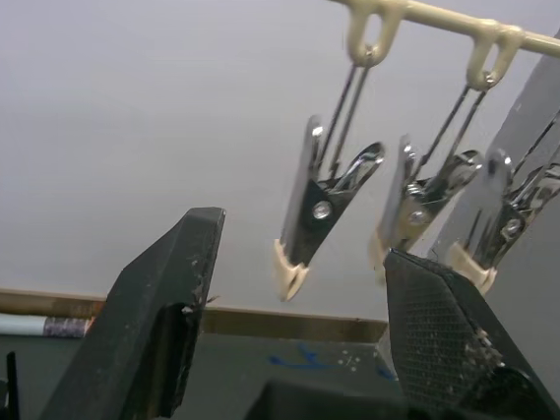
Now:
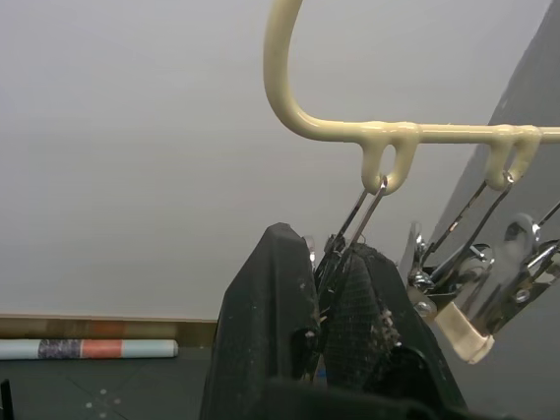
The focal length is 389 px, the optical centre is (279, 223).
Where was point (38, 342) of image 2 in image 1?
[44, 319]
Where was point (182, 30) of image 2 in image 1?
[200, 14]
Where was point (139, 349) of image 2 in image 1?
hidden
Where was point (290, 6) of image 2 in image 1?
out of view
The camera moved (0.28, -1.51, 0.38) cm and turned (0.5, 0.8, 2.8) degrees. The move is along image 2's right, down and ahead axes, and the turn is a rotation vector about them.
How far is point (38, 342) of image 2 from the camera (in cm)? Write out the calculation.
Match in image 1: (44, 319)
Lens distortion: small
Corrected for the turn = (44, 319) rotated by (-0.5, -0.8, -2.8) degrees = (41, 335)
Disparity in y = 335 - 342 = -7 px, too small to triangulate
Estimated depth ≈ 87.7 cm
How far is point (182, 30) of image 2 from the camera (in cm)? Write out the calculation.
Match in image 1: (200, 14)
Lens distortion: small
Corrected for the turn = (200, 14) rotated by (-0.5, -0.8, -2.8) degrees = (185, 22)
Disparity in y = 22 - 30 = -8 px, too small to triangulate
Estimated depth ≈ 57.4 cm
